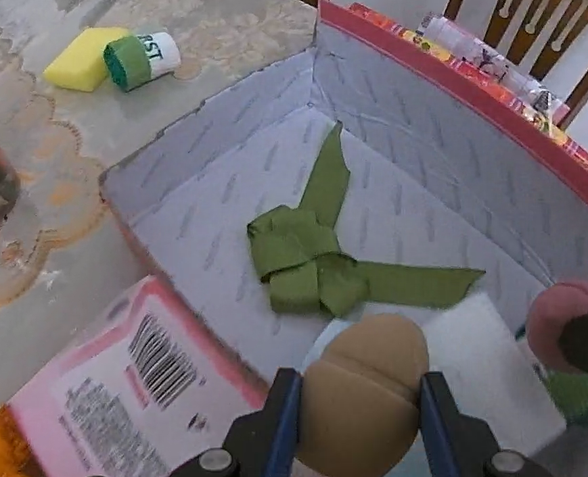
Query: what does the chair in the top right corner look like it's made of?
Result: it looks like it's made of brown wood.
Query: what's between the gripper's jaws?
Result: there's a rounded tan or beige object between the two dark jaws.
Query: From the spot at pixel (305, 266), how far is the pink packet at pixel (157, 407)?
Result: 10.5 cm
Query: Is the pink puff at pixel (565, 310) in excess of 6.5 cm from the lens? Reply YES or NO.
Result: YES
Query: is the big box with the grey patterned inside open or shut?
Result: it's open, so you can see right inside it.
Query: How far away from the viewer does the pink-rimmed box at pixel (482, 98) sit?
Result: 18.7 cm
